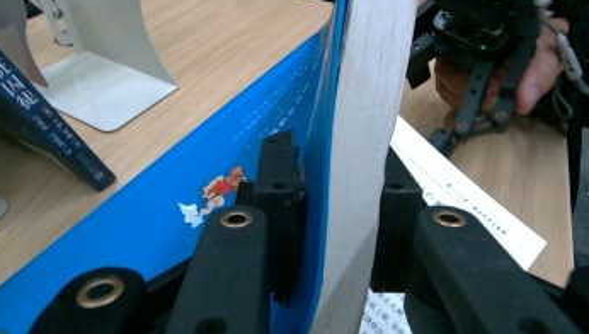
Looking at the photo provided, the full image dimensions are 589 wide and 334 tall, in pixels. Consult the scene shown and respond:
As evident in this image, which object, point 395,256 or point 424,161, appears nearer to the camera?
point 395,256

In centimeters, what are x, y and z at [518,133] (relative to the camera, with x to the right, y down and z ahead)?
(20.5, -3.0, 33.4)

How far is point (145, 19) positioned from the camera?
0.47m

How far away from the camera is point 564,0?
0.26m

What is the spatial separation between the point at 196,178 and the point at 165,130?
8.2 cm

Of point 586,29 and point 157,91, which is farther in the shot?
point 157,91

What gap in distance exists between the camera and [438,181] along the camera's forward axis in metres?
0.24

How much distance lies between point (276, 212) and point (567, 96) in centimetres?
32.7

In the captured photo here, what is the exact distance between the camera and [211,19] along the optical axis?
47.5 centimetres

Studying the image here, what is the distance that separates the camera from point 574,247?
1.06 meters

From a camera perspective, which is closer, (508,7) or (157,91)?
(508,7)

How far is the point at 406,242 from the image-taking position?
8.3 centimetres

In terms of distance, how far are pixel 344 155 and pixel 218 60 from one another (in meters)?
0.35

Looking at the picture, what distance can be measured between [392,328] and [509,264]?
16.1cm

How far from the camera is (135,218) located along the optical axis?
0.787 ft

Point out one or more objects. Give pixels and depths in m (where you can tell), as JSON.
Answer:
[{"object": "blue cover", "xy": [148, 215], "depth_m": 0.242}, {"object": "bookend", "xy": [97, 62], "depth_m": 0.383}, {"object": "printed page", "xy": [463, 205]}, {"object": "leaning dark book", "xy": [14, 103], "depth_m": 0.190}]

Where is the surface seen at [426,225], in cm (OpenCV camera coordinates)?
(2.6, 1.2, 7.3)

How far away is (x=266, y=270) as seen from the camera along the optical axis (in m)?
0.07
